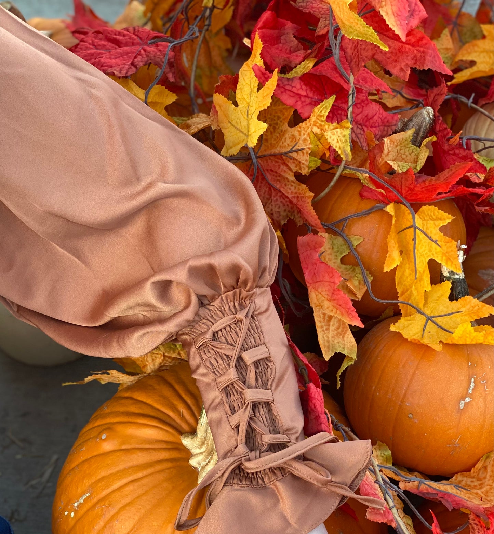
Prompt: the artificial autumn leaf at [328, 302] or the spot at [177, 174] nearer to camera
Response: The spot at [177, 174].

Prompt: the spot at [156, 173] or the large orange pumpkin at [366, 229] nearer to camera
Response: The spot at [156, 173].

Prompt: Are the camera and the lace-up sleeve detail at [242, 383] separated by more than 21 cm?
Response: Yes.

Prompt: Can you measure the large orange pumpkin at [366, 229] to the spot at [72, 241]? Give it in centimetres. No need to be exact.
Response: ~25 cm.

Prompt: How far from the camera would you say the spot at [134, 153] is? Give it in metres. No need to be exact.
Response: ~0.50 m.

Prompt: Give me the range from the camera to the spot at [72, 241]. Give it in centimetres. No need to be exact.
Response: ~51 cm.

